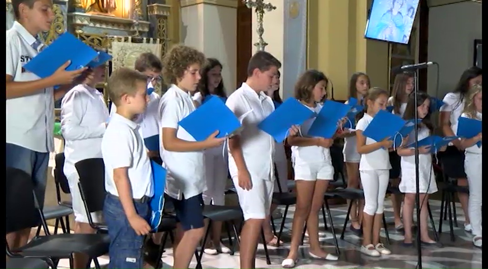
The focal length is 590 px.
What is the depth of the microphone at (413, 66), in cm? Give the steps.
Edge pixels: (393, 71), (438, 64)
Actual span across the view: about 21.6 cm
Apparent span = sqrt((438 - 393)^2 + (71 - 64)^2) = 46 px
Depth = focal length * actual span / apparent span = 590 * 21.6 / 46 = 277.0 cm
